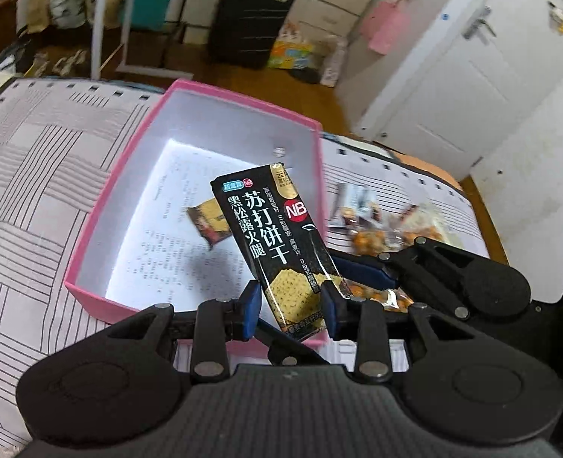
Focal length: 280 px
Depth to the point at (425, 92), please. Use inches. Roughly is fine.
The depth is 47 in.
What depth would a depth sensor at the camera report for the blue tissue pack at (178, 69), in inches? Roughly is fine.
I'd need a view that shows the blue tissue pack, and this one doesn't.
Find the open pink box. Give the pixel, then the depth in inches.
(112, 200), 9 in
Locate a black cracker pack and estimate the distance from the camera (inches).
(274, 246), 7 in
